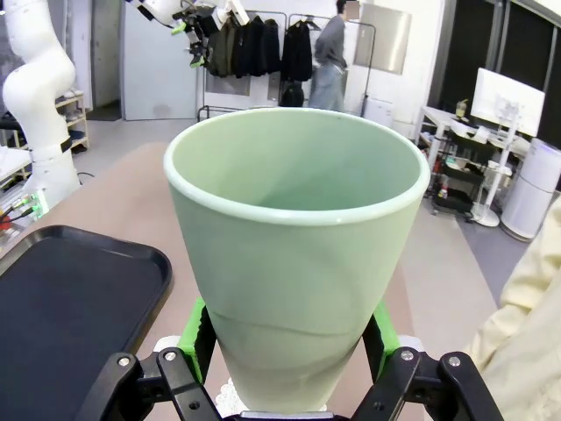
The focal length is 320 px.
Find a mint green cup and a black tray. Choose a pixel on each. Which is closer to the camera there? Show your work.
Mint green cup: pixel (296, 202), depth ~ 14.8 cm
Black tray: pixel (82, 293), depth ~ 31.9 cm
Compare the depths: 14.8 < 31.9
Closer: mint green cup
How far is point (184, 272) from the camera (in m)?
0.38
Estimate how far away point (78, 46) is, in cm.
346.0
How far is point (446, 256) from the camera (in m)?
1.94
